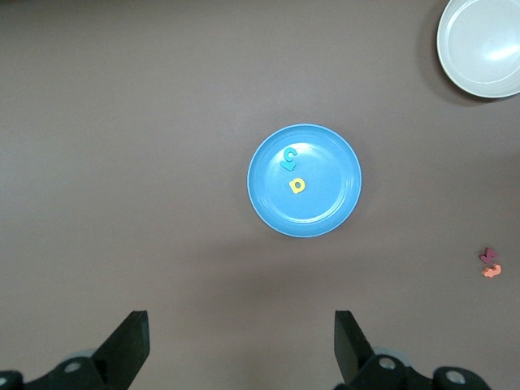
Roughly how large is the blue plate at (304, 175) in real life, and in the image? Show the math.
Real size ≈ 19.8 cm
Opposite edges: (247, 180), (361, 180)
Apparent size = 361 − 247 = 114 px
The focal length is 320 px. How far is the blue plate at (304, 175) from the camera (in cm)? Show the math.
Depth = focal length × real size / apparent size = 320 × 19.8 / 114 = 55.6 cm
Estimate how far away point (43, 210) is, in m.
0.598
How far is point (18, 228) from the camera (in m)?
0.604
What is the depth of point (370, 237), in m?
0.579
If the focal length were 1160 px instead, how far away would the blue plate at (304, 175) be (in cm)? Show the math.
Depth = focal length × real size / apparent size = 1160 × 19.8 / 114 = 201.5 cm
